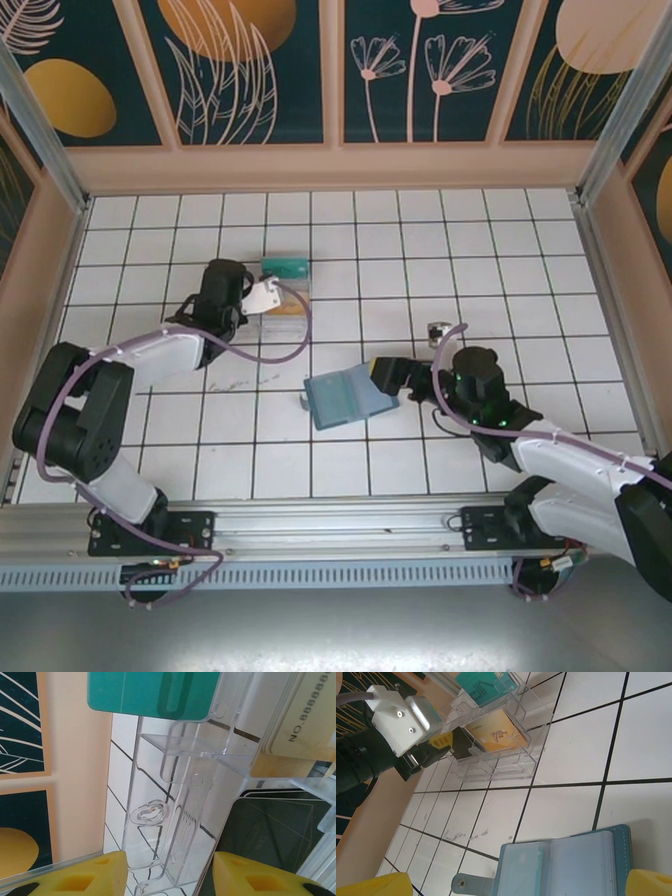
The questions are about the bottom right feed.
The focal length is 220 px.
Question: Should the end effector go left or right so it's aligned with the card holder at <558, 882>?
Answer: From what I can see, right.

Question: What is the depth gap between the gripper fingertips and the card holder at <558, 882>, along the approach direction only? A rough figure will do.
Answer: Something like 0.07 m.

